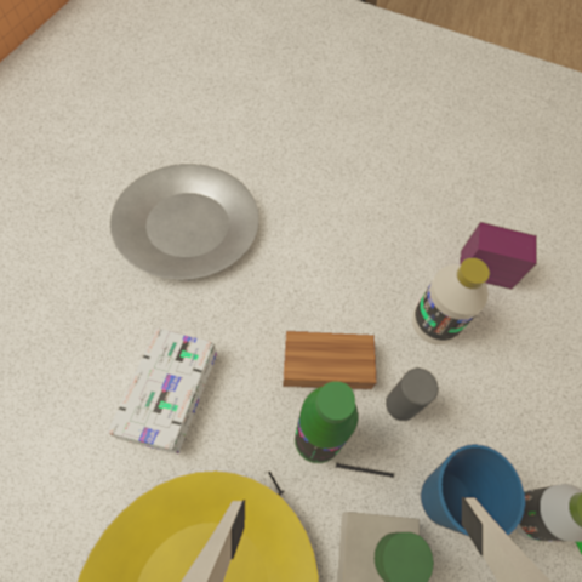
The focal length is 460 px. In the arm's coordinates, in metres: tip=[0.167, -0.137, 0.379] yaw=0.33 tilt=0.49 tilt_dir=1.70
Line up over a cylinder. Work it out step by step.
Cylinder: pixel (404, 558)
Where the gripper would land: (303, 527)
Error right in the image ≈ 0.080 m
Error up in the image ≈ -0.024 m
Image right, in the arm's axes = (cos(yaw), sin(yaw)) = (cos(0.33), sin(0.33)) = (0.946, 0.324)
Image up, in the arm's axes = (-sin(yaw), cos(yaw)) = (-0.324, 0.946)
Move = error right × image right + error up × image up = 0.080 × (0.946, 0.324) + (-0.024) × (-0.324, 0.946) = (0.083, 0.003) m
Goal = tip + move = (0.167, -0.137) + (0.083, 0.003) = (0.250, -0.134) m
Length of the move = √(0.083² + 0.003²) = 0.083 m
Lined up before the move (within 0.02 m)? 0.083 ≥ 0.02, so no
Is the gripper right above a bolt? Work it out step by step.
Bolt: pixel (275, 483)
Where the gripper would land: (303, 527)
Error right in the image ≈ -0.027 m
Error up in the image ≈ 0.040 m
Image right, in the arm's axes = (cos(yaw), sin(yaw)) = (cos(0.33), sin(0.33)) = (0.946, 0.324)
Image up, in the arm's axes = (-sin(yaw), cos(yaw)) = (-0.324, 0.946)
Move = error right × image right + error up × image up = -0.027 × (0.946, 0.324) + 0.040 × (-0.324, 0.946) = (-0.039, 0.029) m
Goal = tip + move = (0.167, -0.137) + (-0.039, 0.029) = (0.128, -0.108) m
Length of the move = √((-0.039)² + 0.029²) = 0.049 m
Lined up (within 0.02 m)? 0.049 ≥ 0.02, so no
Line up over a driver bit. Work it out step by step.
Driver bit: pixel (365, 469)
Where the gripper would land: (303, 527)
Error right in the image ≈ 0.065 m
Error up in the image ≈ 0.054 m
Image right, in the arm's axes = (cos(yaw), sin(yaw)) = (cos(0.33), sin(0.33)) = (0.946, 0.324)
Image up, in the arm's axes = (-sin(yaw), cos(yaw)) = (-0.324, 0.946)
Move = error right × image right + error up × image up = 0.065 × (0.946, 0.324) + 0.054 × (-0.324, 0.946) = (0.044, 0.072) m
Goal = tip + move = (0.167, -0.137) + (0.044, 0.072) = (0.211, -0.065) m
Length of the move = √(0.044² + 0.072²) = 0.084 m
Lined up before the move (within 0.02 m)? 0.084 ≥ 0.02, so no
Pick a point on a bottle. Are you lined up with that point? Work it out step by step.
Bottle: pixel (326, 422)
Where the gripper would land: (303, 527)
Error right in the image ≈ 0.010 m
Error up in the image ≈ 0.072 m
Image right, in the arm's axes = (cos(yaw), sin(yaw)) = (cos(0.33), sin(0.33)) = (0.946, 0.324)
Image up, in the arm's axes = (-sin(yaw), cos(yaw)) = (-0.324, 0.946)
Move = error right × image right + error up × image up = 0.010 × (0.946, 0.324) + 0.072 × (-0.324, 0.946) = (-0.014, 0.071) m
Goal = tip + move = (0.167, -0.137) + (-0.014, 0.071) = (0.153, -0.066) m
Length of the move = √((-0.014)² + 0.071²) = 0.072 m
Lined up (within 0.02 m)? 0.072 ≥ 0.02, so no
